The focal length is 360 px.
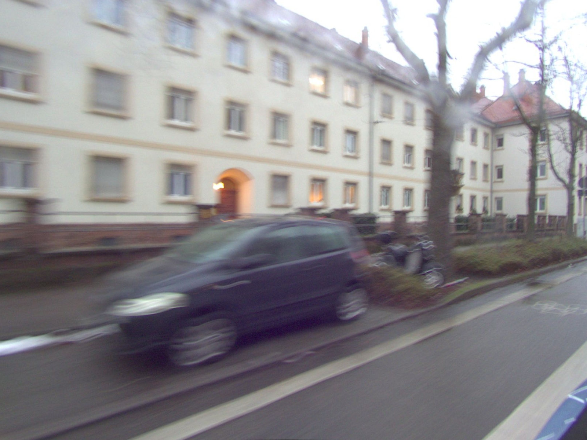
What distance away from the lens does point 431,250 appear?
27.2 feet

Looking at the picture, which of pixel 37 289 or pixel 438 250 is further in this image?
pixel 438 250

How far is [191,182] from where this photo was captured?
15.3m

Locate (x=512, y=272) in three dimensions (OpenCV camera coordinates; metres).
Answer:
(5.68, 1.30, 9.55)

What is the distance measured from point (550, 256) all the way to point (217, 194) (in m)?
12.6

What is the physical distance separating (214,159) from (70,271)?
9470mm

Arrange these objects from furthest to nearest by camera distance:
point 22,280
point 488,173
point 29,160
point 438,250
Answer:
1. point 488,173
2. point 29,160
3. point 438,250
4. point 22,280

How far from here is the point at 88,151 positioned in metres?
12.6

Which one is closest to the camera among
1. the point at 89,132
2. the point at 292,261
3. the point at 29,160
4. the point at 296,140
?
the point at 292,261

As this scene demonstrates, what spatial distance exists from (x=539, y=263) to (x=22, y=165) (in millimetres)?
16301

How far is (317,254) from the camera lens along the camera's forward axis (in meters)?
5.00

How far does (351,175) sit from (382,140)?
385 cm

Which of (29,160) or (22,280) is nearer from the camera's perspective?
(22,280)

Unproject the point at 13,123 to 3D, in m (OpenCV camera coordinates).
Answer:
(-8.77, -2.90, 11.22)

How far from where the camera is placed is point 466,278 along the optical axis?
8.17m

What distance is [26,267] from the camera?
21.7 ft

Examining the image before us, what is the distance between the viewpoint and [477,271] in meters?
9.69

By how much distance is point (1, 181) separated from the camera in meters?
11.2

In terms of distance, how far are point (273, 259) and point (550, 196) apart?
35866 millimetres

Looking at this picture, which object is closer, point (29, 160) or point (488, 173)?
point (29, 160)

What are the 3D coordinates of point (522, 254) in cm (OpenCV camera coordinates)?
(678, 99, 1089)

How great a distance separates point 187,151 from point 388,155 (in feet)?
47.5

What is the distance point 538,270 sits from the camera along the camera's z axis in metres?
10.1
